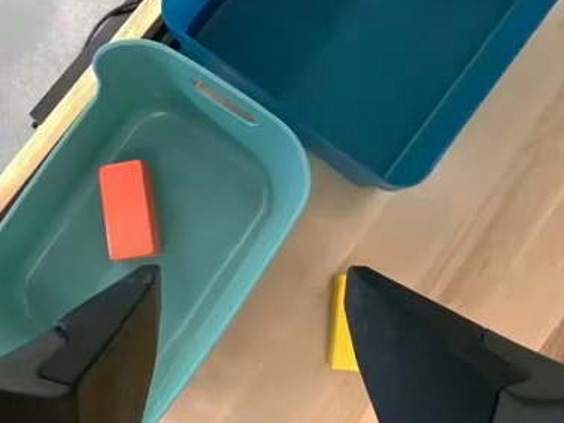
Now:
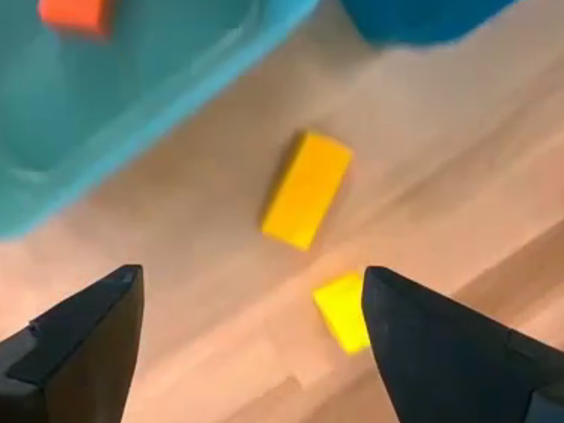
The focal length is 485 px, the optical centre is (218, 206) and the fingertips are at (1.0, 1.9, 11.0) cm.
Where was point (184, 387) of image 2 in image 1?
out of view
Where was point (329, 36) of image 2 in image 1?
[331, 193]
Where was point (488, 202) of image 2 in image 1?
[518, 277]
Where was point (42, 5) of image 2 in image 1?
[111, 250]
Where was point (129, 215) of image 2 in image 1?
[218, 390]
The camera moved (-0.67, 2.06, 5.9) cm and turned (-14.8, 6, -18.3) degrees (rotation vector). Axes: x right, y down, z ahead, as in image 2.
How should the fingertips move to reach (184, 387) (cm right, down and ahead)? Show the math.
Match in image 1: out of view, so can't triangulate
Depth by eye ~ 29.0 cm
Right of the camera = (x - centre x) * depth / focal length = (184 - 218) * 29.0 / 485 = -2.0 cm
Down from the camera = (y - centre y) * depth / focal length = (387 - 206) * 29.0 / 485 = 10.8 cm
From the fingertips = (right, down, depth) - fingertips = (-2.0, 10.8, 29.0) - (1.0, 1.9, 11.0) = (-3.0, 8.9, 18.0) cm
Between the fingers? no
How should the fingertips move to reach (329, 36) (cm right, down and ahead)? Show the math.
Match in image 1: (331, 193)
Lens distortion: small
Corrected for the turn = (331, 193) rotated by (14.8, -6, 18.3) degrees = (300, 97)
Parallax in y = 97 - 36 = 61 px
Pixels from centre = 97 - 206 = -109 px
Depth = (focal length * move down - pixels from centre * move ahead) / parallax = (485 * 2.06 - (-109) * 5.9) / 61 = (999.1 - (-643.1)) / 61 = 1642.2 / 61 = 26.9 cm
Right of the camera = (x - centre x) * depth / focal length = (329 - 218) * 26.9 / 485 = 6.2 cm
Down from the camera = (y - centre y) * depth / focal length = (36 - 206) * 26.9 / 485 = -9.4 cm
From the fingertips = (right, down, depth) - fingertips = (6.2, -9.4, 26.9) - (1.0, 1.9, 11.0) = (5.2, -11.3, 15.9) cm
Between the fingers? no
